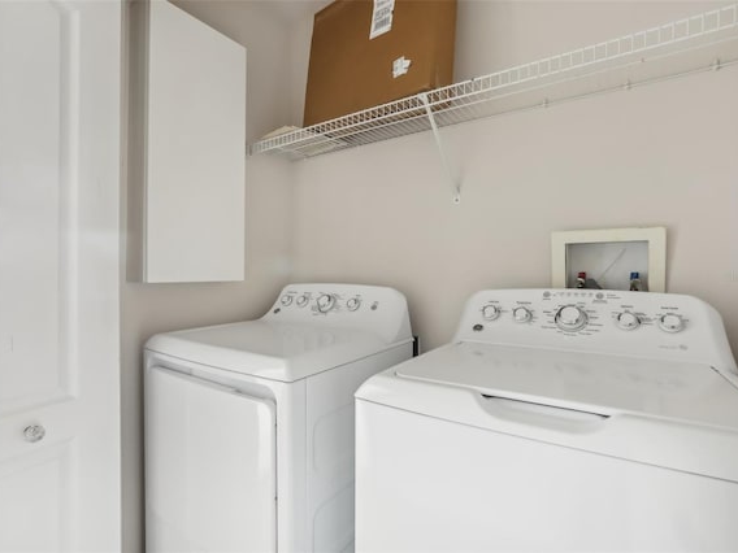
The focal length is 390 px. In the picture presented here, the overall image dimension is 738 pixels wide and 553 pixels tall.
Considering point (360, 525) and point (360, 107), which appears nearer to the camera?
point (360, 525)

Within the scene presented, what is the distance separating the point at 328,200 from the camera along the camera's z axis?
1.85 metres

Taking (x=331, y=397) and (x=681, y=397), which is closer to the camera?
(x=681, y=397)

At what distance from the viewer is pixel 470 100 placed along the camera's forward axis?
1.40m

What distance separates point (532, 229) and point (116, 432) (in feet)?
4.77

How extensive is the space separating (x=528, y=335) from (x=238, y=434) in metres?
0.87

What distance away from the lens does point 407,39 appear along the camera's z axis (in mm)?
1345

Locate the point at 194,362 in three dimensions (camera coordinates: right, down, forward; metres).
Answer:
(-0.53, 0.26, 1.15)

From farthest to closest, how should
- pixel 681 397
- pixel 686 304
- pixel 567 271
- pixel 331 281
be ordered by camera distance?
pixel 331 281, pixel 567 271, pixel 686 304, pixel 681 397

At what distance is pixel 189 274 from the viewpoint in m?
1.39

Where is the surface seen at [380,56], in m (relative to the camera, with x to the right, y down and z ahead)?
(0.04, -0.79, 1.41)

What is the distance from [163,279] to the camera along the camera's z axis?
51.7 inches

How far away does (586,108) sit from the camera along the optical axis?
127 cm

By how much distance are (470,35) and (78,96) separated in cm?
131

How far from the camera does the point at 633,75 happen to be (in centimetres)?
120

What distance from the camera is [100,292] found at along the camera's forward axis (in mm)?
1062

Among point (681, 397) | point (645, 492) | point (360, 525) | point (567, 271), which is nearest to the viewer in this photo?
point (645, 492)

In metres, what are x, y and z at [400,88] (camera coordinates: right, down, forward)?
(0.11, -0.64, 1.32)

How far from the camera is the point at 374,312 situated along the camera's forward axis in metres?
1.48

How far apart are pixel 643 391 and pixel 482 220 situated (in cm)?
82

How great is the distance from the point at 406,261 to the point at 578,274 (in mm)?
631

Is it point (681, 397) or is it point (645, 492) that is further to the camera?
point (681, 397)

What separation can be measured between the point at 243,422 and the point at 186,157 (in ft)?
3.12
